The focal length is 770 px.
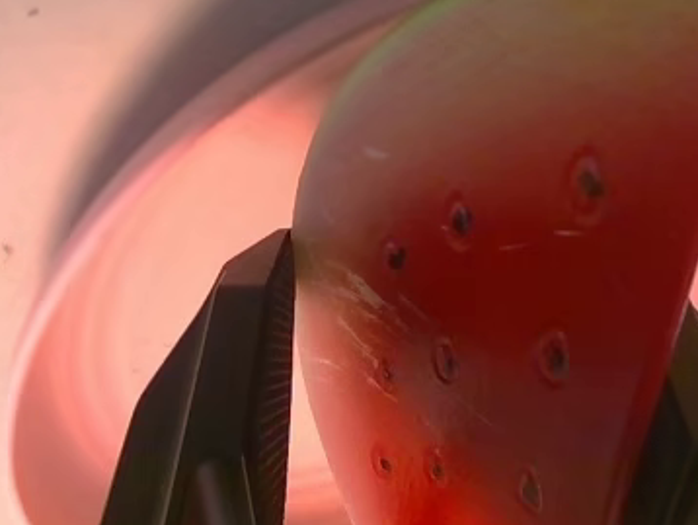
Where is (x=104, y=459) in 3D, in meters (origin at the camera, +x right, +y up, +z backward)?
(-0.059, -0.048, -0.192)

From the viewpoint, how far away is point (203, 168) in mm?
139

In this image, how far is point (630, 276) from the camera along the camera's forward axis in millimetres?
76

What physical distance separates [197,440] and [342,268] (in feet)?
0.14

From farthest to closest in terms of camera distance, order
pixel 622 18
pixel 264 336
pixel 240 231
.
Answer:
pixel 240 231 → pixel 264 336 → pixel 622 18

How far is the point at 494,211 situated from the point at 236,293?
36mm

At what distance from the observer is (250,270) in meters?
0.11

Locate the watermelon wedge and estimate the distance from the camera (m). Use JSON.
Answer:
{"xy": [529, 246], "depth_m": 0.085}

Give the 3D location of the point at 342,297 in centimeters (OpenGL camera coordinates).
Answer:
(-0.1, -0.5, -11.9)

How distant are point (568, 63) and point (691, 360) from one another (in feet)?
0.13

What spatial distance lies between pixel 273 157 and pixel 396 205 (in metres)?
0.05

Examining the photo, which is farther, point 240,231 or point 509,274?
point 240,231

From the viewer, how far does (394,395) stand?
11.3 centimetres

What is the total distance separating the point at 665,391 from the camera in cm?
8.6

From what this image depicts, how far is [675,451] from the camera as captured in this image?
0.268 feet

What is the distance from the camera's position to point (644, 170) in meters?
0.07

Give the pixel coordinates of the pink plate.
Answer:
(51,381)

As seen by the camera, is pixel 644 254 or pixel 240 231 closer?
pixel 644 254

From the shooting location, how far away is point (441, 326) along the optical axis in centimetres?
10.0
